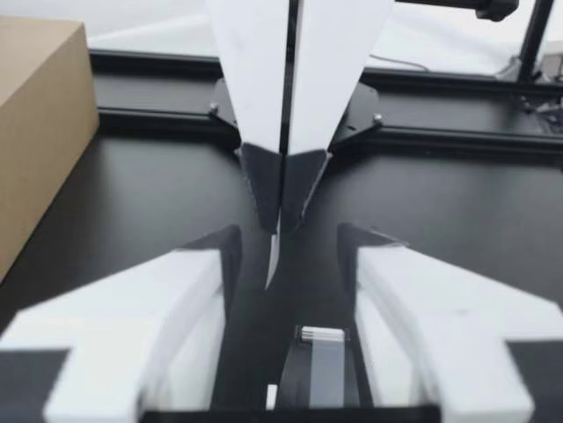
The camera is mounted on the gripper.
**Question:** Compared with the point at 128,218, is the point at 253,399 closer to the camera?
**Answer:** yes

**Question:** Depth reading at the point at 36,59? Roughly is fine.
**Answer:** 487 mm

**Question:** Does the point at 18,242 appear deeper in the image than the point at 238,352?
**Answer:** yes

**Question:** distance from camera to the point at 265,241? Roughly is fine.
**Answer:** 497 mm

